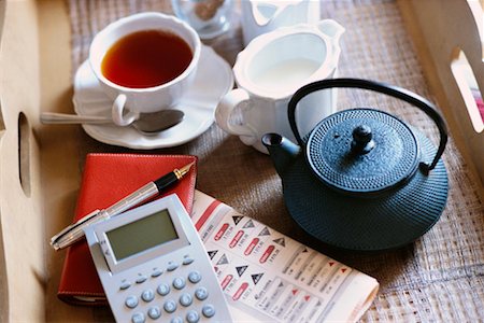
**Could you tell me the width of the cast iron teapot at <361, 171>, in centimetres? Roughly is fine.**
16 cm.

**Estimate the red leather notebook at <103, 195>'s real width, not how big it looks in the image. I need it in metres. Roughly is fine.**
0.10 m.

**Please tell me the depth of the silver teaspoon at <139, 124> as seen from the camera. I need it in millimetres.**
1070 mm.

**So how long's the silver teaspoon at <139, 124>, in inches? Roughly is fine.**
5 in.

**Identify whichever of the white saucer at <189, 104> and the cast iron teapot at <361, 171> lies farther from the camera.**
The white saucer.

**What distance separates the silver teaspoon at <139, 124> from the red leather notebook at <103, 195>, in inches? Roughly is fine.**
4 in.

